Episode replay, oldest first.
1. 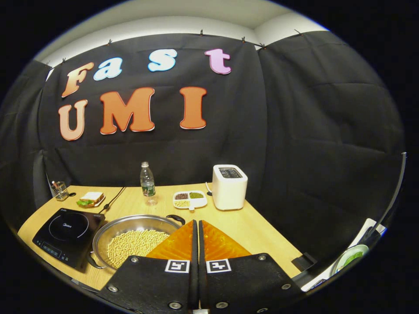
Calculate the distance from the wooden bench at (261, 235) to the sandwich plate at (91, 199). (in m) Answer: 0.735 m
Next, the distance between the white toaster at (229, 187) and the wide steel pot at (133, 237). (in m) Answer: 0.386 m
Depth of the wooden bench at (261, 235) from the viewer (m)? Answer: 0.370 m
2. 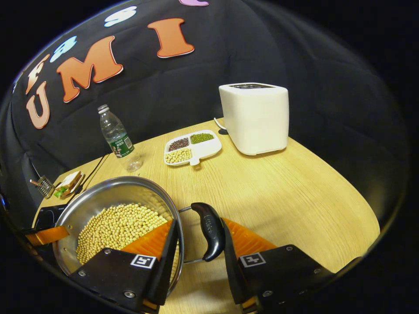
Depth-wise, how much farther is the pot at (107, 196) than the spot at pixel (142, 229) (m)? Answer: 0.032 m
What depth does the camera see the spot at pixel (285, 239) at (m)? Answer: 0.136 m
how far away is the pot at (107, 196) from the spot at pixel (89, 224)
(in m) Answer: 0.087 m
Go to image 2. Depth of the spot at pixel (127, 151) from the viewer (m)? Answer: 0.326 m
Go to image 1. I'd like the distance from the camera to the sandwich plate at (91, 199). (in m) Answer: 0.454 m
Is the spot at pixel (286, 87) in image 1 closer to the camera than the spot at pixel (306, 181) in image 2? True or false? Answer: false
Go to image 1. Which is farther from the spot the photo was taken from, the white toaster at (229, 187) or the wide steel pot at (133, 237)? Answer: the white toaster
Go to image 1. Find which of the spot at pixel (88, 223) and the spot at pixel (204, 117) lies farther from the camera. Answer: the spot at pixel (204, 117)
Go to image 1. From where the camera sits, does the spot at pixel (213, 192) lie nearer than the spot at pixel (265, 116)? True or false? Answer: true
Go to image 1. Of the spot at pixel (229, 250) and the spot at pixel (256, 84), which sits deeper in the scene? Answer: the spot at pixel (256, 84)
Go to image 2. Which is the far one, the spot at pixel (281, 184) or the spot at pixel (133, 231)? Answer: the spot at pixel (281, 184)
